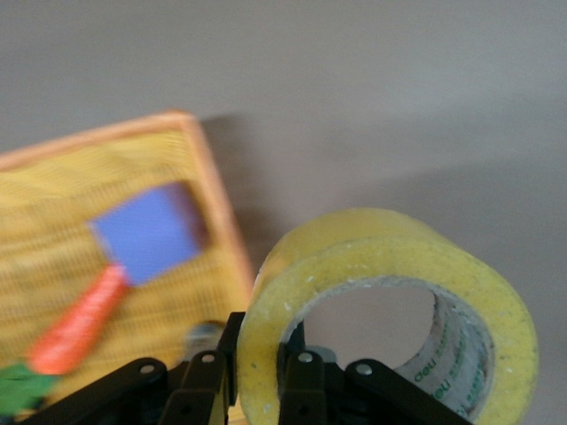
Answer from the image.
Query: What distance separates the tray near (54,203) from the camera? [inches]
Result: Roughly 12.5 inches.
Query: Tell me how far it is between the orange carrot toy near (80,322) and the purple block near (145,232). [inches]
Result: My estimate is 4.9 inches.
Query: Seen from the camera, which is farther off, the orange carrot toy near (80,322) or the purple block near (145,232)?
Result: The more distant is the orange carrot toy.
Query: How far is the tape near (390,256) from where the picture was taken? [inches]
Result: It's about 4.6 inches away.
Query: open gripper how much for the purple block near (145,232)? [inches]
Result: I'd estimate 2.9 inches.
